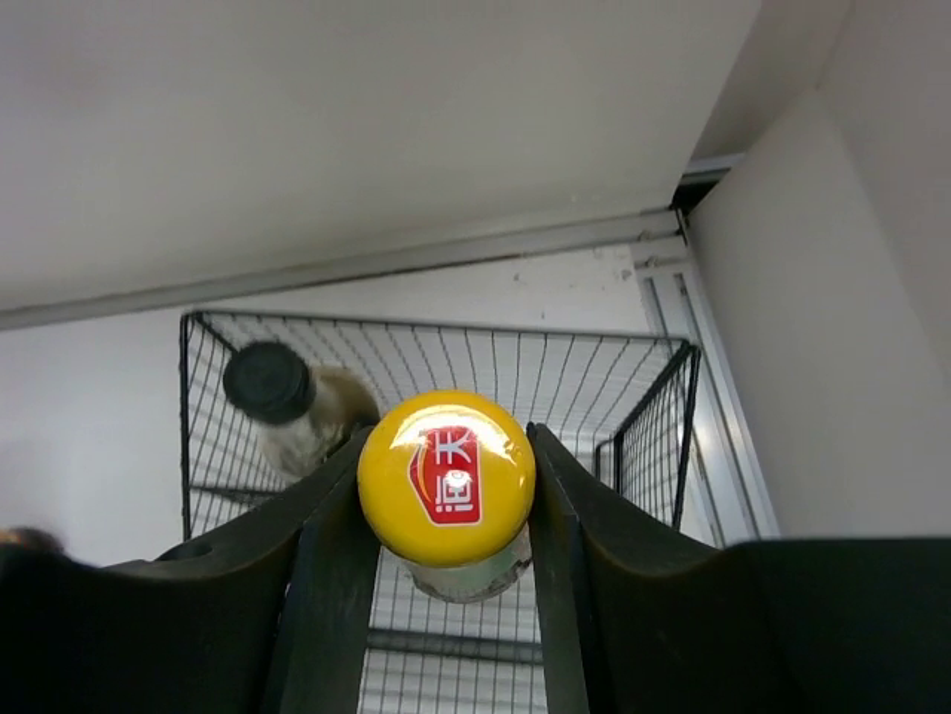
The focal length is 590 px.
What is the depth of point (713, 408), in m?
0.525
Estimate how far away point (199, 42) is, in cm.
34.4
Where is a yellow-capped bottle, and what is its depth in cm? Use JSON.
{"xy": [448, 461], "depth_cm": 11.2}
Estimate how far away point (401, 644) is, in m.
0.445
